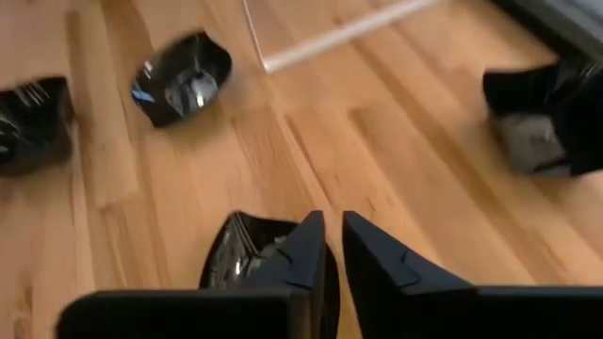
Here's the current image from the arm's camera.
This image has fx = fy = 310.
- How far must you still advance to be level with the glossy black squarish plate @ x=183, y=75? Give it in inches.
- 7.4 inches.
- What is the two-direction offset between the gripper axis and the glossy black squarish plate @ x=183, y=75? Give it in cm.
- 12.2 centimeters to the left / 3.8 centimeters up.
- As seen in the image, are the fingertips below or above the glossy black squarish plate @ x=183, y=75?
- Below.
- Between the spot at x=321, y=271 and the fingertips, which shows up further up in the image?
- The fingertips.
